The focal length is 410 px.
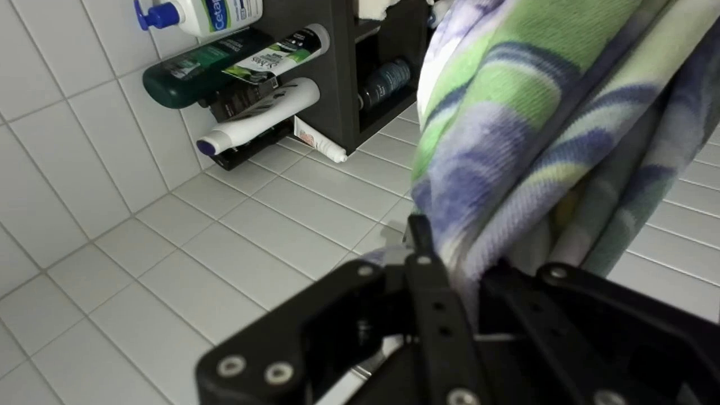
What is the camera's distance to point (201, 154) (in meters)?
0.784

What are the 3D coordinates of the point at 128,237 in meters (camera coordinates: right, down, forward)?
(-0.378, 0.057, 0.673)

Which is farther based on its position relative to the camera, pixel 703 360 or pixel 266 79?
pixel 266 79

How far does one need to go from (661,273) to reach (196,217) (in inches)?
28.26

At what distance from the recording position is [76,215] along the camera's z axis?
2.097 ft

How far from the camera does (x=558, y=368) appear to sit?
77mm

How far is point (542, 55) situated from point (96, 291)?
2.170ft

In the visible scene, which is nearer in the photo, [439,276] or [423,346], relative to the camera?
[423,346]

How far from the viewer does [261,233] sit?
667mm

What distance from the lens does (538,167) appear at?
124mm

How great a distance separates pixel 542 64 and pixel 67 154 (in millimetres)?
676

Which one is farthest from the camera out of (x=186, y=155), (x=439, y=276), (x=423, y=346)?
(x=186, y=155)

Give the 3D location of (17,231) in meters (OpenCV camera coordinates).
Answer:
(-0.483, 0.040, 0.582)

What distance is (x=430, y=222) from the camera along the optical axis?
14.3cm

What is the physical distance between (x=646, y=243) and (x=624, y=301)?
0.635 meters

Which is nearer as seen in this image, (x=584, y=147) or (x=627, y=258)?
(x=584, y=147)

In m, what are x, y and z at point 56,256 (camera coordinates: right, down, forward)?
(-0.468, 0.083, 0.635)

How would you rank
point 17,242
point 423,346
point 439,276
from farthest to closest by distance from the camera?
1. point 17,242
2. point 439,276
3. point 423,346

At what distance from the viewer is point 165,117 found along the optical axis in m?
0.700

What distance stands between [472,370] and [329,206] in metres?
0.640

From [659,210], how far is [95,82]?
0.895 meters

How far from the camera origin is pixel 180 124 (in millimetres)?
729

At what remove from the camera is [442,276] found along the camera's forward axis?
0.116 meters
